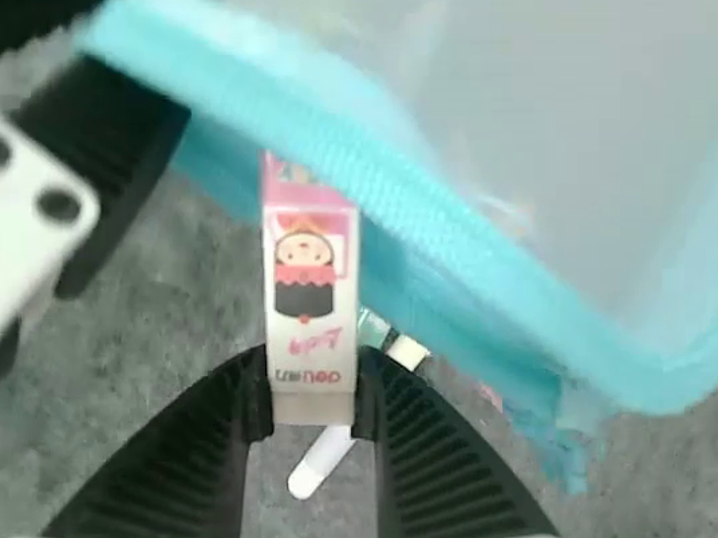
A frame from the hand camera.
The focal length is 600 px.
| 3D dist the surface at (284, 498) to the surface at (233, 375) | 15 cm |
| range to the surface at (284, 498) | 25 cm |
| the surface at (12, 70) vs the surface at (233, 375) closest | The surface at (233, 375) |
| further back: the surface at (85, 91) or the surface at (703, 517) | The surface at (703, 517) |
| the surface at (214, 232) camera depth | 22 cm |
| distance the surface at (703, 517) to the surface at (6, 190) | 28 cm |
